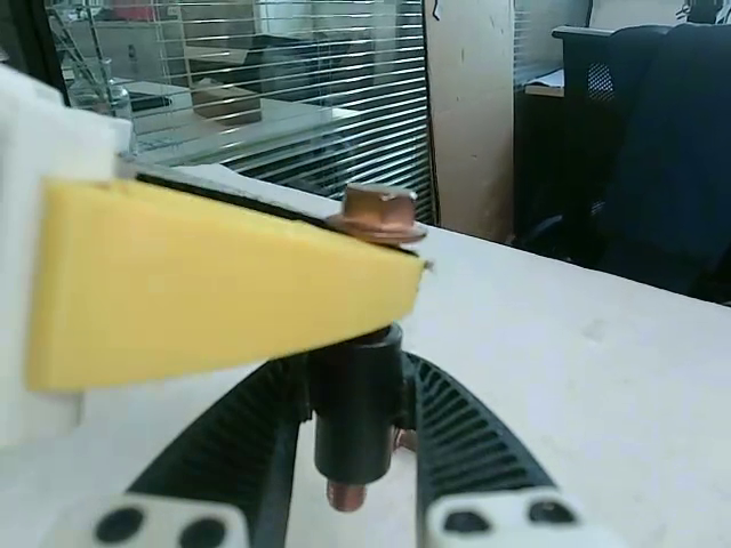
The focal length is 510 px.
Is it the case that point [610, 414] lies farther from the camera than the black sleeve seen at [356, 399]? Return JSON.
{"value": true}

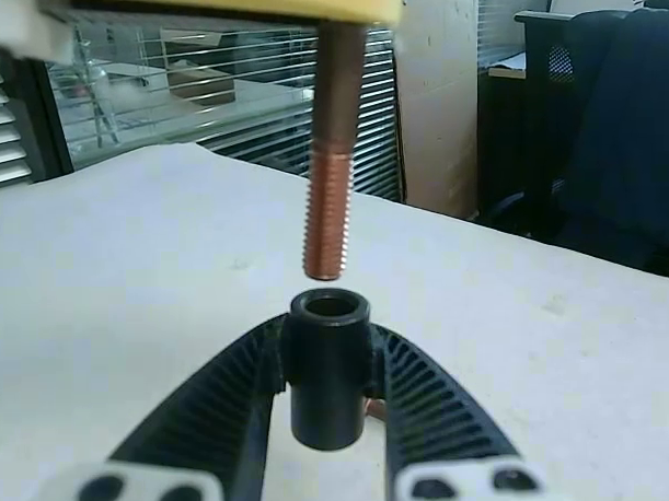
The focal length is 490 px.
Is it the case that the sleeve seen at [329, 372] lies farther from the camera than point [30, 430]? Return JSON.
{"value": false}

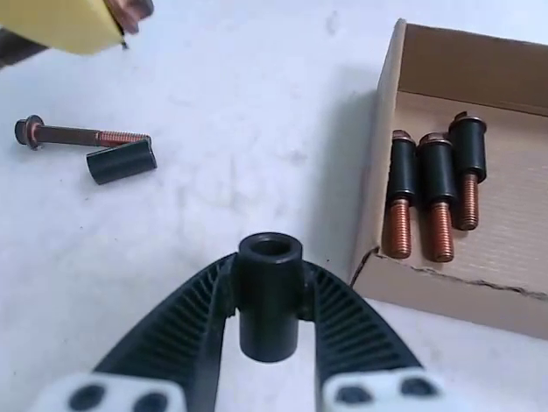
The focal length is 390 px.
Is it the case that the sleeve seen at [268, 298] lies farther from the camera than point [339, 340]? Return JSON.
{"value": true}

